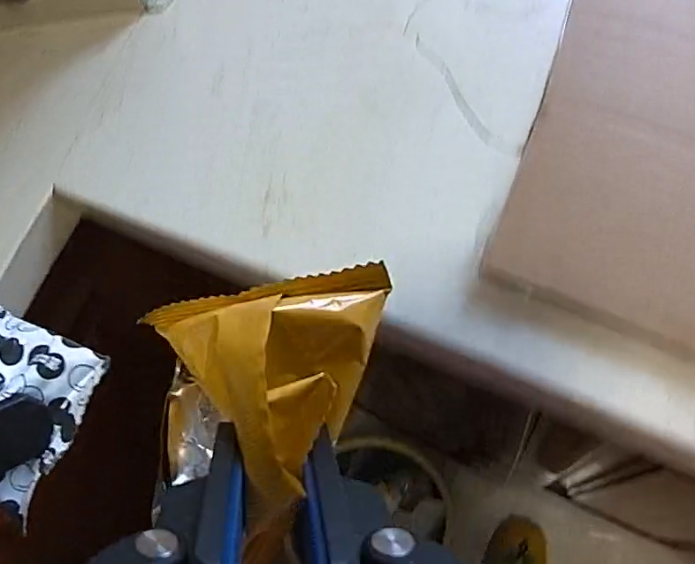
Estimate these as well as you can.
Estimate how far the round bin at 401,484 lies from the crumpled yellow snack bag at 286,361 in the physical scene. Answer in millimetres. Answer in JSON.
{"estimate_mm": 784}

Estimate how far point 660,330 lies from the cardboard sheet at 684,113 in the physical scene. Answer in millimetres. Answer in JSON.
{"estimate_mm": 115}

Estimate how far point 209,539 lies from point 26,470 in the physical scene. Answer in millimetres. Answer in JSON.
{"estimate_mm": 80}

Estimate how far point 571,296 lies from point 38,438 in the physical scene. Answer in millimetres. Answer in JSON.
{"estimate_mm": 195}

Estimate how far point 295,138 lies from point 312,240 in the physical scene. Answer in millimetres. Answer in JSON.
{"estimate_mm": 67}

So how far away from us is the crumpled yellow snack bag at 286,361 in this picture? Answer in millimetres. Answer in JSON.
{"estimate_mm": 118}

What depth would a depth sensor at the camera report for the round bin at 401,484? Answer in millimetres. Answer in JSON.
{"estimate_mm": 831}

